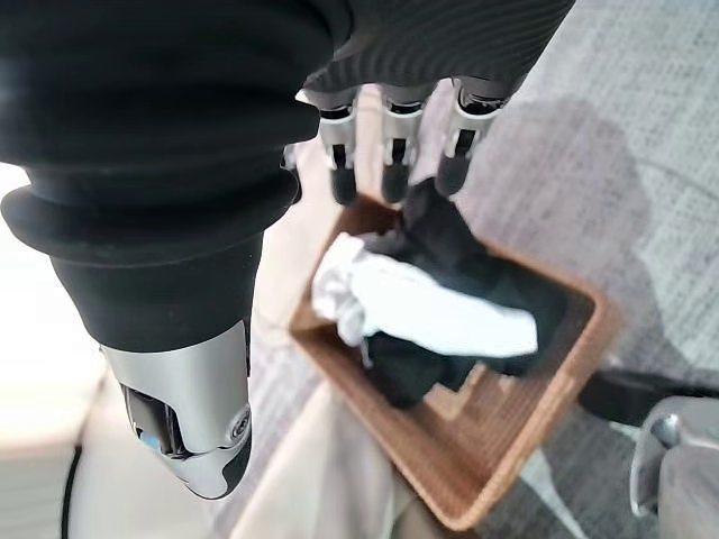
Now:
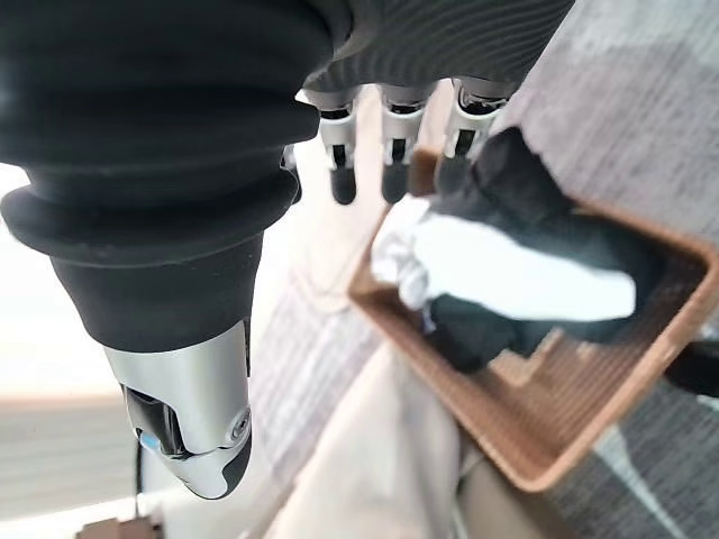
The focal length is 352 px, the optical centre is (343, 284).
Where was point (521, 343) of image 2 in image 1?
[451, 377]
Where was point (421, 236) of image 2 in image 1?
[357, 274]
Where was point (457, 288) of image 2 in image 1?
[391, 324]
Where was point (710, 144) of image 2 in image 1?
[607, 191]
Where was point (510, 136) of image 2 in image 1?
[427, 185]
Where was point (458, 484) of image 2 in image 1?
[394, 526]
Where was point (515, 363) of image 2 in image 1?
[446, 396]
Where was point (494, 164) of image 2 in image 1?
[416, 210]
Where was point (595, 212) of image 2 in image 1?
[502, 255]
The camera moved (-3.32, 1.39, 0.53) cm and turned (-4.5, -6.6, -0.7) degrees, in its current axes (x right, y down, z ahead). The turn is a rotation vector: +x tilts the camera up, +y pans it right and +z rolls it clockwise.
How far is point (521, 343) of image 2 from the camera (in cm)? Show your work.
Same point in image 1: (451, 377)
Lens distortion: small
With the camera's turn undone = (451, 377) rotated by (4.5, 6.6, 0.7) degrees = (494, 353)
Parallax in x = 494 − 521 = -27 px
Pixels from centre = 494 − 343 = 151 px
Depth = (focal length × move right − pixels from centre × move ahead) / parallax = (352 × (-3.32) − 151 × 0.53) / (-27) = (-1168.64 − 80.03) / (-27) = -1248.67 / (-27) = 46.2 cm
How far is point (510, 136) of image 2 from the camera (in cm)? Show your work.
Same point in image 1: (427, 185)
Lens distortion: small
With the camera's turn undone = (427, 185) rotated by (4.5, 6.6, 0.7) degrees = (476, 152)
Parallax in x = 476 − 510 = -34 px
Pixels from centre = 476 − 343 = 133 px
Depth = (focal length × move right − pixels from centre × move ahead) / parallax = (352 × (-3.32) − 133 × 0.53) / (-34) = (-1168.64 − 70.49) / (-34) = -1239.13 / (-34) = 36.4 cm
